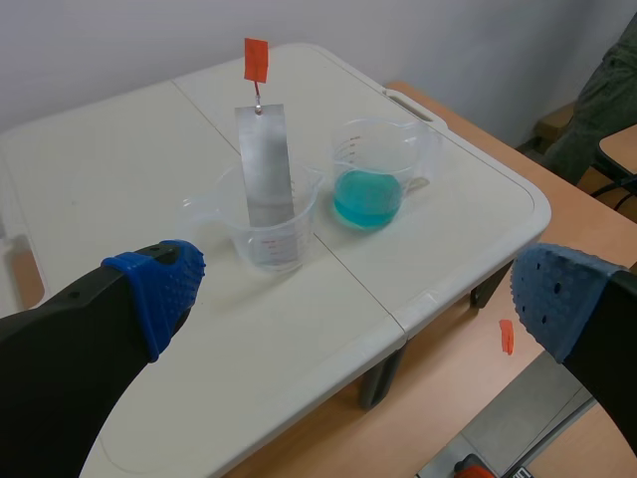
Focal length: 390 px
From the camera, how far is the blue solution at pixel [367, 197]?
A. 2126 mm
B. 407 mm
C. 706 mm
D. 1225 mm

B.

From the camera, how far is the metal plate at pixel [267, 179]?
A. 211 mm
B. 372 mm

B.

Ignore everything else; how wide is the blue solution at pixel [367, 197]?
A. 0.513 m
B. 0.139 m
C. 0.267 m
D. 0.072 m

D.

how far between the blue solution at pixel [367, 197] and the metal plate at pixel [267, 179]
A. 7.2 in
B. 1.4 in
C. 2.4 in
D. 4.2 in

D.

